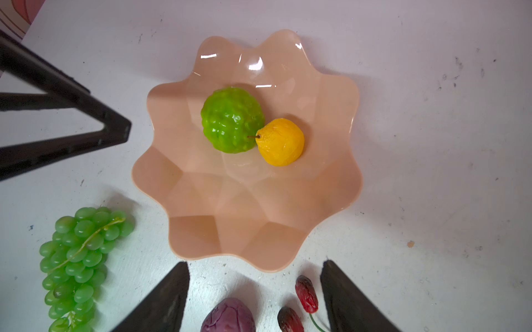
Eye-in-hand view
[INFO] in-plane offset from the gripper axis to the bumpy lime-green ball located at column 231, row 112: Left: 0.02 metres, then up: 0.05 metres.
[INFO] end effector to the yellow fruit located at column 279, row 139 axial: 0.13 metres.
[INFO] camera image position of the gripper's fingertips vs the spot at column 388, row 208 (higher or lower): Lower.
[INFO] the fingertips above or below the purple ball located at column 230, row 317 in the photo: Above.
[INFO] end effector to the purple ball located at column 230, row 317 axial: 0.04 metres.
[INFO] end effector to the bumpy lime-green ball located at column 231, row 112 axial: 0.14 metres.
